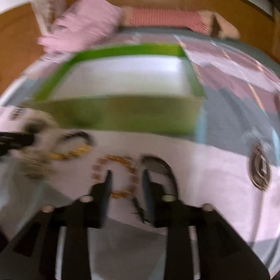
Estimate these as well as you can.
**Question:** Give me the depth of point column 105, row 112. Tell me briefly.
**Answer:** Depth: 161 millimeters.

**Question:** Are the camera and point column 183, row 111 separated by more than 240 millimeters?
**Answer:** No

**Question:** Measure how far point column 31, row 105 and point column 105, row 112 are from each other. Tell me briefly.
**Answer:** That's roughly 131 millimeters.

**Question:** I'm wondering how far point column 230, row 209 is from point column 183, row 111. Tell me briefly.
**Answer:** ~138 millimeters

**Question:** What distance is point column 156, row 153 from the camera at? Tell me briefly.
**Answer:** Close to 171 millimeters.

**Question:** How far back from the lens is point column 23, row 115? Tell me briefly.
**Answer:** About 247 millimeters.

